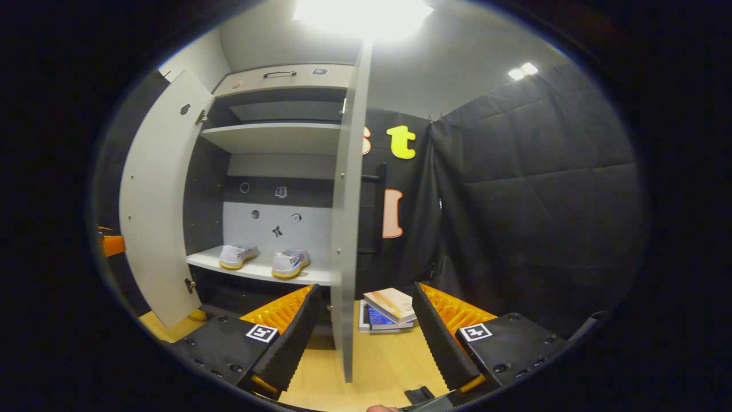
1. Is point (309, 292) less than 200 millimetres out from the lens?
Yes
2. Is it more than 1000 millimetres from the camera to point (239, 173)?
No
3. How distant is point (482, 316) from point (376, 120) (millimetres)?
Close to 1257 millimetres.
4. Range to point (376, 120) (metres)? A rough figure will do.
It's roughly 1.09 metres from the lens.
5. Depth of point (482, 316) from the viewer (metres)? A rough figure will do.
Roughly 0.08 metres.
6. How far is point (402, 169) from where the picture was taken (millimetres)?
It's roughly 1105 millimetres from the lens.
